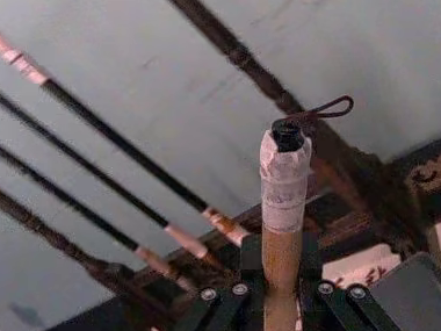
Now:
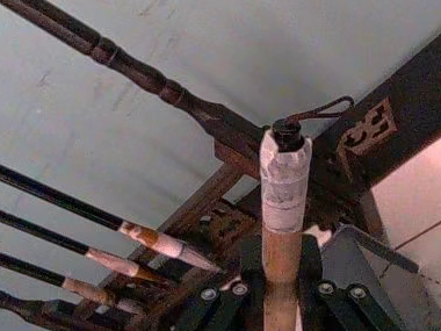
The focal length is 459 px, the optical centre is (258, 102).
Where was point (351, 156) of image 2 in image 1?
[419, 190]
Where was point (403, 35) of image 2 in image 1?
out of view
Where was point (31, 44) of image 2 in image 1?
[148, 30]
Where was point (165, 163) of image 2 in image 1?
[235, 160]
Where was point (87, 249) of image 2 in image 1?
[167, 223]
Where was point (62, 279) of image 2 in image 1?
[136, 245]
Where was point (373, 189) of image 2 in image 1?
[437, 226]
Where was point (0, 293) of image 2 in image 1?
[73, 245]
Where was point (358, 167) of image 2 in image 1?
[425, 202]
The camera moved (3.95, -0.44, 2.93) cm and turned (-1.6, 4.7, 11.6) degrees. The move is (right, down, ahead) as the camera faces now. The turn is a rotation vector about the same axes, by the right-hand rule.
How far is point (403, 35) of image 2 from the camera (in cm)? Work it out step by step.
In image 1: out of view, so can't triangulate
Depth ≈ 35.8 cm
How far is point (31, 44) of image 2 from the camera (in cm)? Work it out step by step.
In image 1: (148, 30)
Lens distortion: small
With the camera's turn undone = (148, 30) rotated by (1.6, -4.7, -11.6) degrees = (93, 43)
Disparity in x = 93 - 31 = 62 px
Pixels from centre = 93 - 258 = -165 px
Depth = (focal length × move right - pixels from centre × move ahead) / disparity = (459 × 3.95 - (-165) × 2.93) / 62 = (1813.05 - (-483.45)) / 62 = 2296.5 / 62 = 37.0 cm
